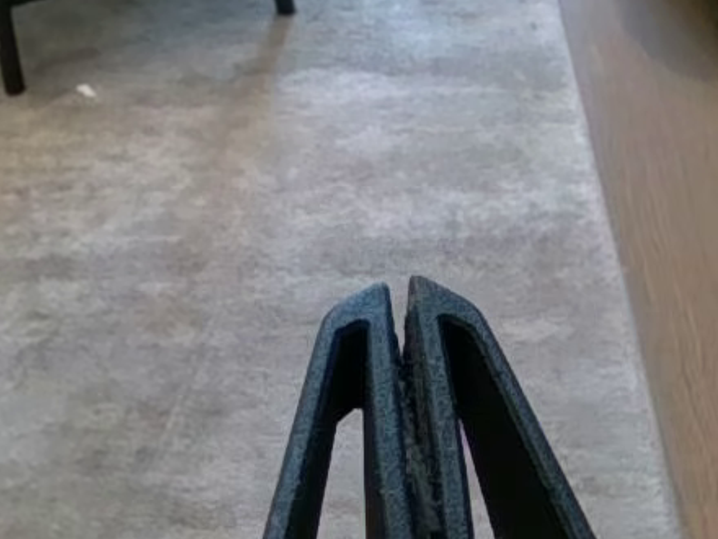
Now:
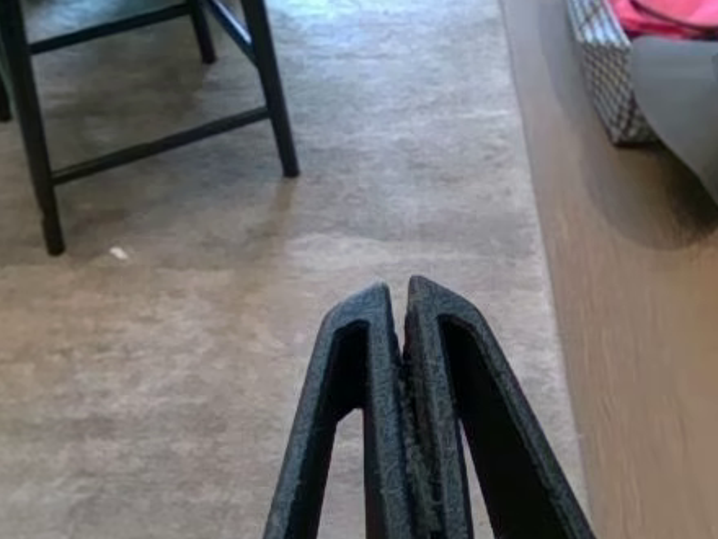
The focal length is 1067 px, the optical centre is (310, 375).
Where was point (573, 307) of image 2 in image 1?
[613, 140]
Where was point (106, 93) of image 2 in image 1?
out of view
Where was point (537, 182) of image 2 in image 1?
[567, 16]
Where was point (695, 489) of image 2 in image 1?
out of view
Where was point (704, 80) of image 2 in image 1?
out of view
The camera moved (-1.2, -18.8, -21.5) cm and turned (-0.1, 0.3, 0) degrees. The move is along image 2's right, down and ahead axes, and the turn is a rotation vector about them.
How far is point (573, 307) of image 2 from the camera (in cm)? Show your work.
Same point in image 1: (613, 140)
Lens distortion: small
Corrected for the turn = (613, 140) rotated by (0.1, -0.3, 0) degrees = (607, 138)
Shift in y = 138 - 307 = -169 px
Pixels from centre = 138 - 375 = -237 px
Depth = (focal length * move down - pixels from centre * move ahead) / shift = (1067 * (-18.8) - (-237) * (-21.5)) / (-169) = (-20059.6 - 5095.5) / (-169) = -25155.1 / (-169) = 148.8 cm
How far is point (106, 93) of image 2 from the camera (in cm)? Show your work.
Same point in image 1: out of view, so can't triangulate
Estimated depth: about 186.2 cm
